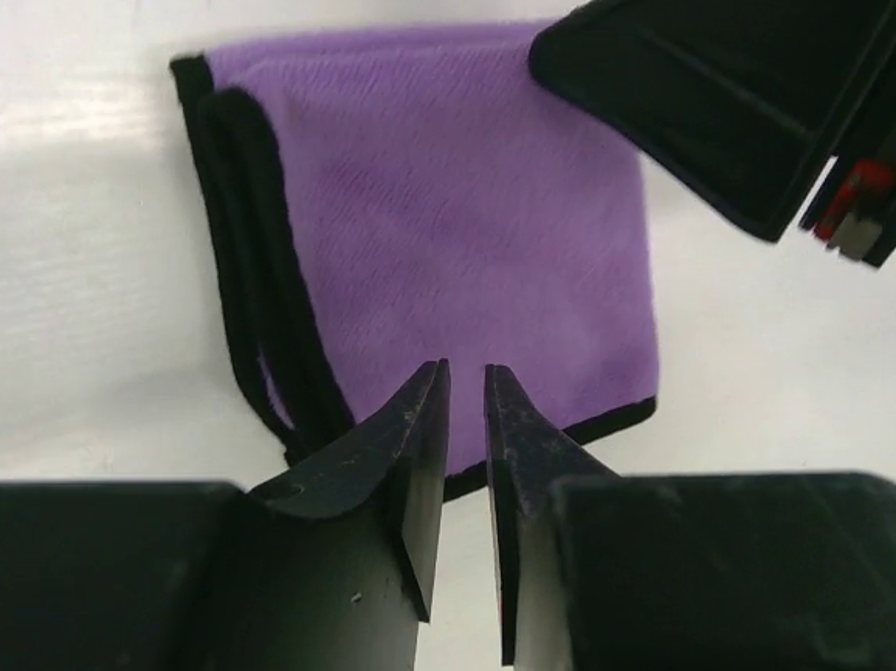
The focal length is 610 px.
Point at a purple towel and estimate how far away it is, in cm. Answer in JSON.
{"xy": [414, 206], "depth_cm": 18.5}
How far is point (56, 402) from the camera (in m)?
0.166
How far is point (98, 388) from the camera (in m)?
0.170
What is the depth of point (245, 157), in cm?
16.2
